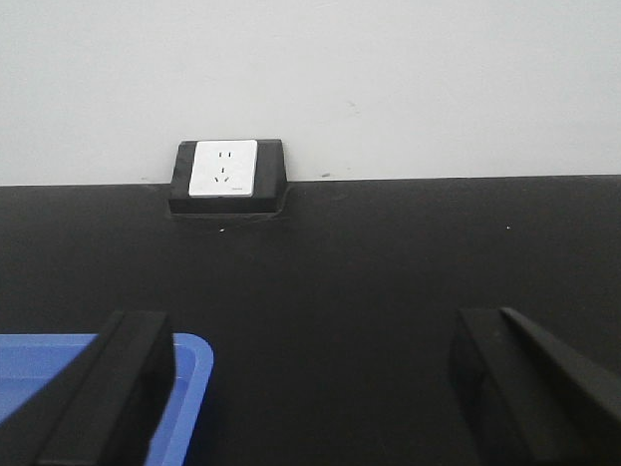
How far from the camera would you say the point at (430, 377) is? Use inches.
approx. 16.2 in
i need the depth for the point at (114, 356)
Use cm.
approx. 9.1 cm
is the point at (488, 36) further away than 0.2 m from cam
yep
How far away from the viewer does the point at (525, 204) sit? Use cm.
approx. 62.2 cm
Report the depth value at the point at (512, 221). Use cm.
approx. 59.3 cm
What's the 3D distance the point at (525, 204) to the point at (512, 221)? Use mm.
approx. 46 mm
